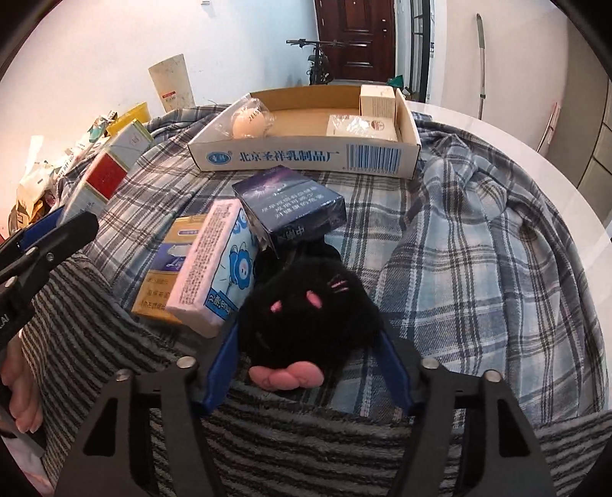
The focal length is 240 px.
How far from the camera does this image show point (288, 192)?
153 millimetres

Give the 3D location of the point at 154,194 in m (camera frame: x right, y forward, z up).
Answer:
(-0.188, 0.243, 0.077)

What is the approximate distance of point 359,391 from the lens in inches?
3.88

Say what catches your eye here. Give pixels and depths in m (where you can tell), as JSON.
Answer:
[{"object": "bagged egg", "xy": [249, 122], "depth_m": 0.240}, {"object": "yellow pack", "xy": [168, 267], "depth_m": 0.139}, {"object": "dark blue box", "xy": [290, 206], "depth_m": 0.138}, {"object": "cardboard tray", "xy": [306, 154], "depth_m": 0.205}, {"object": "round white table", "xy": [533, 155]}]

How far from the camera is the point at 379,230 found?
6.61 inches

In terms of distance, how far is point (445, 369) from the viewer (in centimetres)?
6.5

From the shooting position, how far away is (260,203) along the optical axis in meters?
0.151

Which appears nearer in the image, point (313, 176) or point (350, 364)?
point (350, 364)

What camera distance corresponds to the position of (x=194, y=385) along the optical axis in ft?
0.208

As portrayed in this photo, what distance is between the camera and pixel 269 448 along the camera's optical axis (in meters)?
0.072

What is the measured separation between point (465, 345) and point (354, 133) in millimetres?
212

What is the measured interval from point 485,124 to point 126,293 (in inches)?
24.44

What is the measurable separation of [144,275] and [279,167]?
0.501 feet

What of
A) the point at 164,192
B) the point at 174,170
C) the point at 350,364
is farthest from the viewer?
the point at 174,170

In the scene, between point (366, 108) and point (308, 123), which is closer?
point (366, 108)

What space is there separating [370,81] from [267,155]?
400.8cm

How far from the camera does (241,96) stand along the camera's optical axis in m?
1.245

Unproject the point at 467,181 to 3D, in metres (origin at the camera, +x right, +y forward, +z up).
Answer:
(0.146, 0.166, 0.067)
